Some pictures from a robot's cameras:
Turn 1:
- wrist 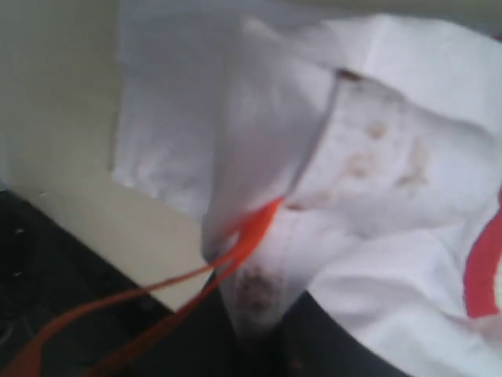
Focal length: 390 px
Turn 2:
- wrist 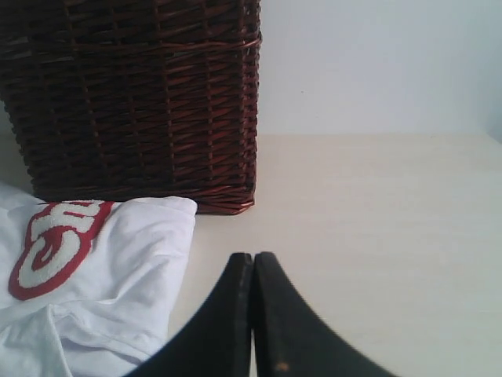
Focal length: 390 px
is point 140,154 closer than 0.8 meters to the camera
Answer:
Yep
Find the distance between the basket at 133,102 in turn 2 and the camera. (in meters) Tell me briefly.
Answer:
Around 0.408 meters.
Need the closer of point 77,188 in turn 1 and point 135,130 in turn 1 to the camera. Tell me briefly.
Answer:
Point 135,130 in turn 1, I think.
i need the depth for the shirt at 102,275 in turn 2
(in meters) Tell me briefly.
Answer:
0.344 meters, roughly.
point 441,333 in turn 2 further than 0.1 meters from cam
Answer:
Yep
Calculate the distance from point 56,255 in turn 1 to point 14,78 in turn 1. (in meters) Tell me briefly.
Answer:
Best guess: 0.229 meters.
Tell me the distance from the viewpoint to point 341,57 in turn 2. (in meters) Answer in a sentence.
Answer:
The camera is 0.605 meters from point 341,57 in turn 2.
